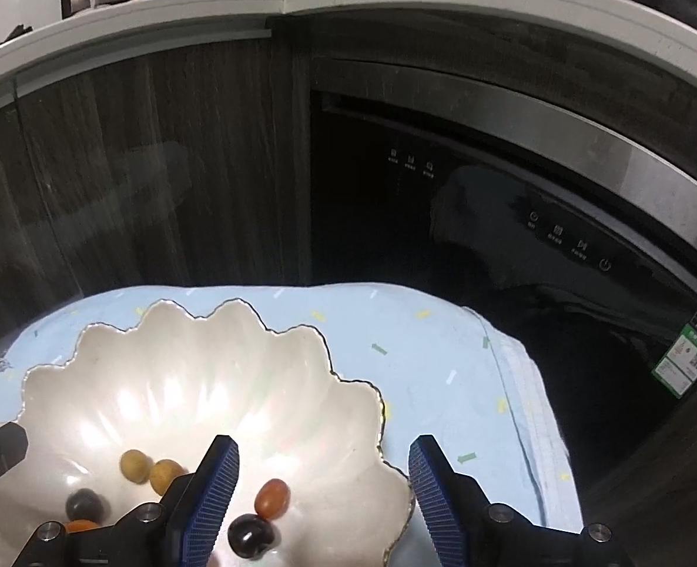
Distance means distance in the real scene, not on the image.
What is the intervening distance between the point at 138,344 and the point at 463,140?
1.193ft

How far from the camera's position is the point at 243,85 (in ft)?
1.521

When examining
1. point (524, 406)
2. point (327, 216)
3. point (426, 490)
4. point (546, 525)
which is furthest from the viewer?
point (327, 216)

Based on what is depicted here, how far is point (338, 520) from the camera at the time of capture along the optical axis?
177 millimetres

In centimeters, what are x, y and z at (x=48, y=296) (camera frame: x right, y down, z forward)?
(-43.4, -0.3, 39.3)

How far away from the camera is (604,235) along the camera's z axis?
10.36 inches

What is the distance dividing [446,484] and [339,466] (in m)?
0.133

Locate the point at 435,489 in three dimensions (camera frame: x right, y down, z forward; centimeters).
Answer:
(2.4, 5.3, 8.3)

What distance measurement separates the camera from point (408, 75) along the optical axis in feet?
1.179

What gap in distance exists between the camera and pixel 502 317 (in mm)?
402

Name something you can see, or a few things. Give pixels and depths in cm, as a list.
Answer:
- tomato [272, 497]: 18.7 cm
- glossy dark fruit [253, 535]: 16.1 cm
- white scalloped bowl [231, 309]: 25.4 cm

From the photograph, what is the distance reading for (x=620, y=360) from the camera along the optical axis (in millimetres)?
280

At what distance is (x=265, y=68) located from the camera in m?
0.470

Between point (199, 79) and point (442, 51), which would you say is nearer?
point (442, 51)

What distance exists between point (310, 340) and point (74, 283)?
421mm

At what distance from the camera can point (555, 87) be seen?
246 millimetres

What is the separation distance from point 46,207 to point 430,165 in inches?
19.10

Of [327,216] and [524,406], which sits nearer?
[524,406]
